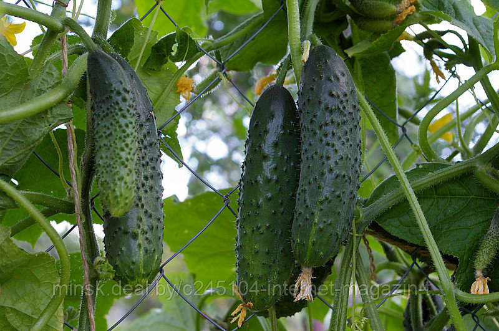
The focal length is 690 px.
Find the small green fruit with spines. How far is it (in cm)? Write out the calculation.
Pixel: (325, 163)
Opposite edges: (310, 299), (332, 50)
Apparent span = sqrt((332 - 310)^2 + (299 - 50)^2) = 250 px
Real span ≈ 12.0 cm
Distance from the camera = focal length * real span / apparent span = 690 * 12.0 / 250 = 33.1 cm
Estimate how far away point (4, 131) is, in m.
0.314
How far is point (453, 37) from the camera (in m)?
0.448
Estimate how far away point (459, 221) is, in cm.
39.5
